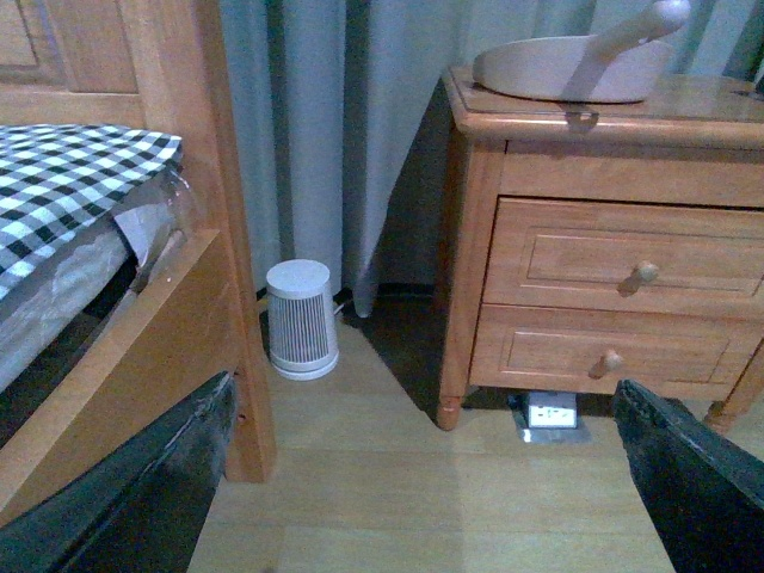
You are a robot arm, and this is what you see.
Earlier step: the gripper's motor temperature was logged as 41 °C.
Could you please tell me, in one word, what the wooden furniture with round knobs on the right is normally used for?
Storage

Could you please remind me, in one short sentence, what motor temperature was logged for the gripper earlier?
The gripper's motor temperature was logged as 41 °C.

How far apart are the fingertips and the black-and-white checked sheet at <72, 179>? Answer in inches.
12.1 inches.

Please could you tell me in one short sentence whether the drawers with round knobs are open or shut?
The drawers with round knobs are shut.

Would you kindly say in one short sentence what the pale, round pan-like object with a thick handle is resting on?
It is resting on top of the wooden chest of drawers.

